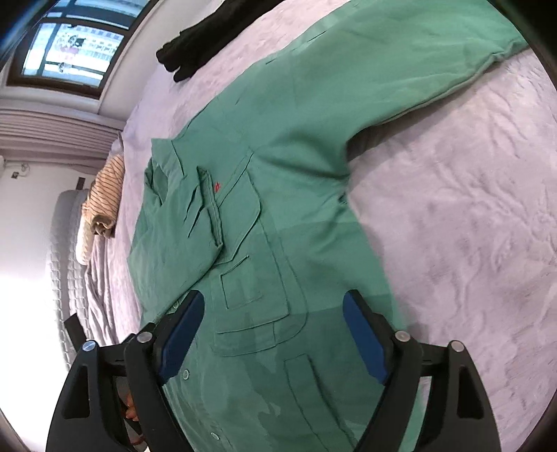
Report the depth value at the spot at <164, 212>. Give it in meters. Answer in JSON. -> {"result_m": 0.338}
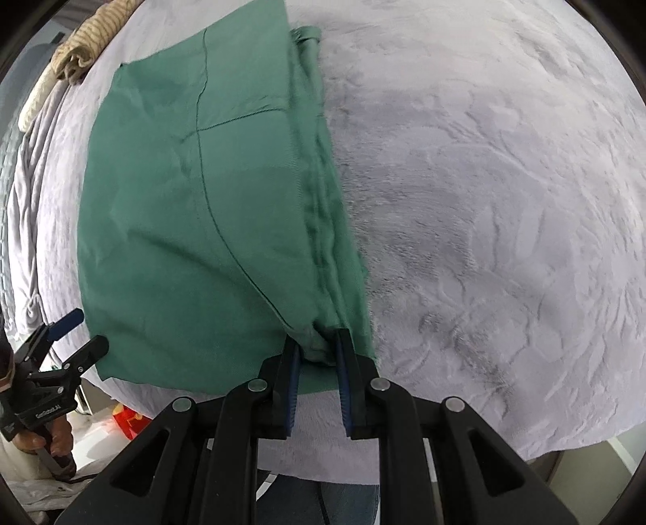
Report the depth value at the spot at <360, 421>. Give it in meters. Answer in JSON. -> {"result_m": 0.070}
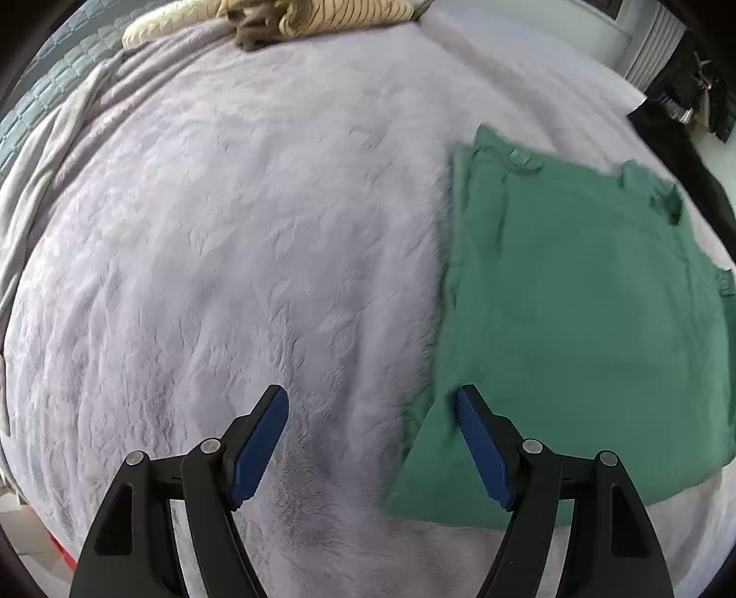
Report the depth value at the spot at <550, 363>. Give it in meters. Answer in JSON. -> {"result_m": 0.134}
